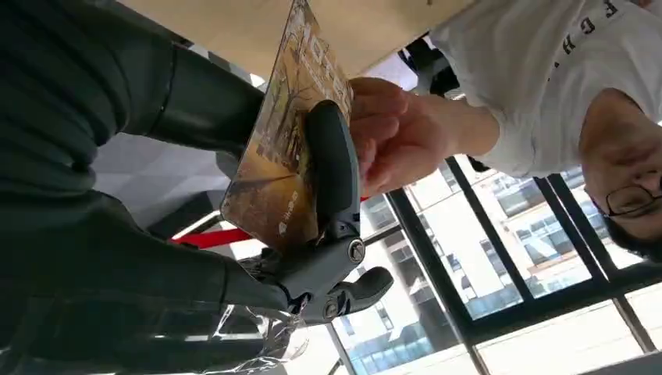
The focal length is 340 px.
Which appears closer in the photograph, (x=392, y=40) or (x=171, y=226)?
(x=392, y=40)

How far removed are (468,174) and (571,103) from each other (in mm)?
3099

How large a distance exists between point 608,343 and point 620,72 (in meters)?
3.259

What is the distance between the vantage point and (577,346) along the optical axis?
2.929m

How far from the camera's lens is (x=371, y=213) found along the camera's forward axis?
155.73 inches

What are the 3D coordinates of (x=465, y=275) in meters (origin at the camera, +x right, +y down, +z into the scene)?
(1.390, 0.888, 3.498)

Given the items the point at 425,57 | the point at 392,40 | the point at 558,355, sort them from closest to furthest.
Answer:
the point at 392,40 < the point at 425,57 < the point at 558,355

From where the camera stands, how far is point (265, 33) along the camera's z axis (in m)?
0.385

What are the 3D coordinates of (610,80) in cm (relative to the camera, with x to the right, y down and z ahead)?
(52.2, -20.6, 62.5)

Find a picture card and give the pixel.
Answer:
[285, 167]

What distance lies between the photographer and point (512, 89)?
2.288 ft

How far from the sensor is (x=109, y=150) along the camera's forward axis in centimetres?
182.9

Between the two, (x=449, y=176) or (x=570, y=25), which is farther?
(x=449, y=176)

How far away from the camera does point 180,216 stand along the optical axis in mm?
3374

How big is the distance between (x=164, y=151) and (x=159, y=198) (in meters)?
0.858

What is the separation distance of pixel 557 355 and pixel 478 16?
3.372 m

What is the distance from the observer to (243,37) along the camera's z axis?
1.221 feet

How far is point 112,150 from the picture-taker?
1.845 metres
